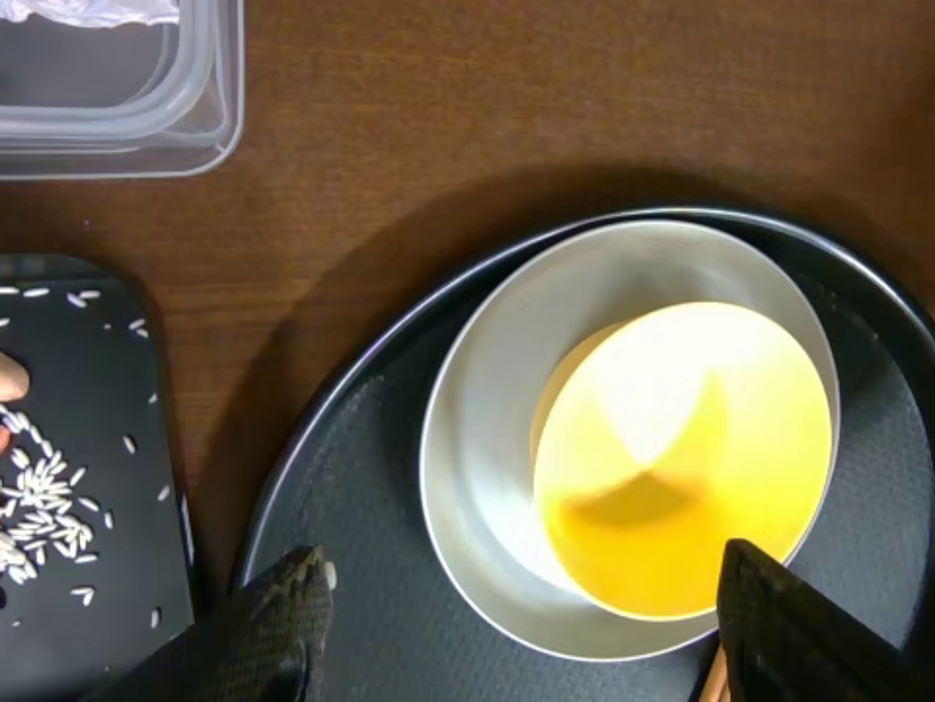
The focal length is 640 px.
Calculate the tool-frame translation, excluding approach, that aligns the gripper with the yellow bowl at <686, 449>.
Right 7 cm and down 9 cm

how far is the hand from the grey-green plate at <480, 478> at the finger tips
17 cm

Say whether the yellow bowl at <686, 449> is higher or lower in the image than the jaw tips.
Higher

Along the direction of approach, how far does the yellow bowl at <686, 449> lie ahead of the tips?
16 cm

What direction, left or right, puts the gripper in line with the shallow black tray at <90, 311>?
Left

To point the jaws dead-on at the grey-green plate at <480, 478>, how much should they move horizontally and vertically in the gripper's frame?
Left 2 cm and down 9 cm

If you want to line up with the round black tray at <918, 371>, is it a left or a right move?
Right

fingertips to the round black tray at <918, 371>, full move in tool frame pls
Right 19 cm, down 7 cm and forward 20 cm

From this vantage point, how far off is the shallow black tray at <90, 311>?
22 cm

